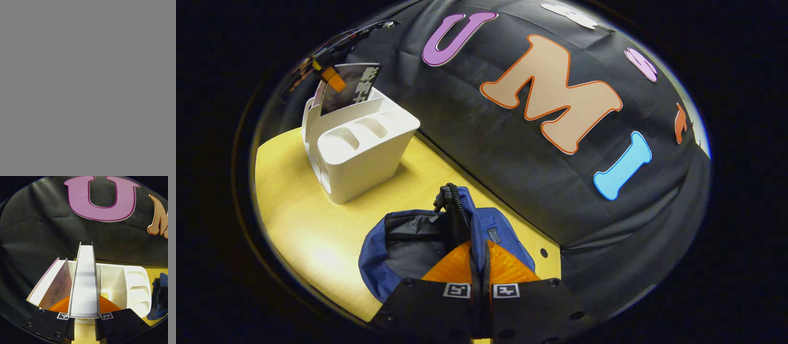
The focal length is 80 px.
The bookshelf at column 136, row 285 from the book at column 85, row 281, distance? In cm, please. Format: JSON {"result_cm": 20.0}
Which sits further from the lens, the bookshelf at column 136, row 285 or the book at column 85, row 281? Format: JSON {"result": "bookshelf"}
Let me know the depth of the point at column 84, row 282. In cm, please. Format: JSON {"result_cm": 11.3}
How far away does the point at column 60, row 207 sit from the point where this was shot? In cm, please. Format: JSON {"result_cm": 25.2}
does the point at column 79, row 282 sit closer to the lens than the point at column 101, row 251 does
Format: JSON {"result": true}
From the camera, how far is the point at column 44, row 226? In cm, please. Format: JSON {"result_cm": 31.8}
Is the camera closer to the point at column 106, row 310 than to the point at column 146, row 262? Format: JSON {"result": true}
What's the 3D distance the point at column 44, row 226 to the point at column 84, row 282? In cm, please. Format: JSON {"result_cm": 37.9}
